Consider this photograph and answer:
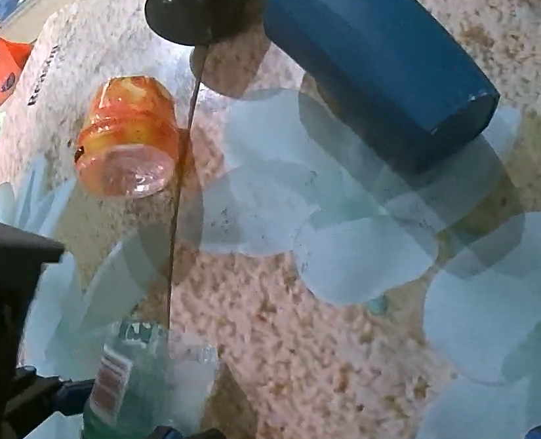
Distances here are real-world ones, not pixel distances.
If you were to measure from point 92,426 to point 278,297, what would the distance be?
0.375 ft

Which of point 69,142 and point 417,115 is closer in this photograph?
point 417,115

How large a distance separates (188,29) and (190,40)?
13mm

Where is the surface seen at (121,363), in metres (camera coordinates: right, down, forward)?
(-0.069, 0.059, 0.164)

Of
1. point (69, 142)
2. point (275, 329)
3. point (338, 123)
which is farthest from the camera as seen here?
point (69, 142)

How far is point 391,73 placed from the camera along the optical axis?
157 mm

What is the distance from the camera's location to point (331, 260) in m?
0.20

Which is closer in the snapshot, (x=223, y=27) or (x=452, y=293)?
(x=452, y=293)

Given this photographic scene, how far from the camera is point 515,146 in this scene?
0.586 ft

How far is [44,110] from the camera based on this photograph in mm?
368

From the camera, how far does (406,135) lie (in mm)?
157

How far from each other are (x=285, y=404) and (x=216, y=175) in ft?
0.45

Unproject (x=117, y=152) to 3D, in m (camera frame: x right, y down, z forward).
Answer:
(-0.083, -0.039, 0.206)

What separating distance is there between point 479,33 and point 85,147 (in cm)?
23.4

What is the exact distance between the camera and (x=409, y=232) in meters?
0.19

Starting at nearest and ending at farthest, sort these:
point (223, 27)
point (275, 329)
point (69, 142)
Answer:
1. point (275, 329)
2. point (223, 27)
3. point (69, 142)

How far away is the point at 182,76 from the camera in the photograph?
285 millimetres

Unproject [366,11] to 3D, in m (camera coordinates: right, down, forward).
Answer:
(0.037, -0.097, 0.163)

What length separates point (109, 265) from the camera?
0.853ft

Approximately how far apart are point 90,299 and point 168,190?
9.3cm

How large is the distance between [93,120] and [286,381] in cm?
17.8

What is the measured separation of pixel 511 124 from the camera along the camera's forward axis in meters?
0.18

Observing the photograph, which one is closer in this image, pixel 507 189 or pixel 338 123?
pixel 507 189
